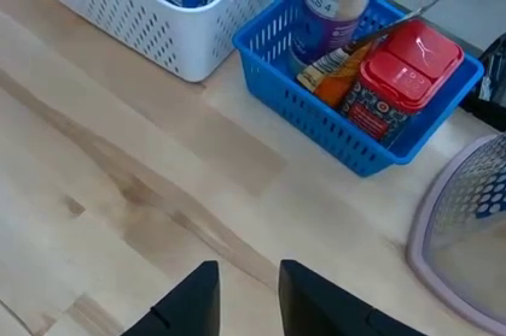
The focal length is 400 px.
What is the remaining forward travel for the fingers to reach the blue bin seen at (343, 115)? 19.3 cm
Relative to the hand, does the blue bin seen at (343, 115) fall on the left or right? right
